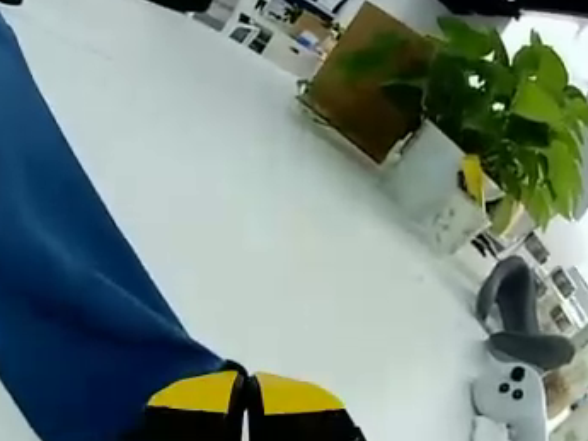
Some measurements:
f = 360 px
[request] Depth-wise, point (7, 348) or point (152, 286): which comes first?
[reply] point (7, 348)
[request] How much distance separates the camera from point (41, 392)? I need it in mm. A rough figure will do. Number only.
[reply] 92
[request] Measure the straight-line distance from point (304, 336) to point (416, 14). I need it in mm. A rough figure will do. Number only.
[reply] 5355
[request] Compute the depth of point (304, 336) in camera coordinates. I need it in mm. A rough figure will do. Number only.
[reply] 202
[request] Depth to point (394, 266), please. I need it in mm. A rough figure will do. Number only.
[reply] 357
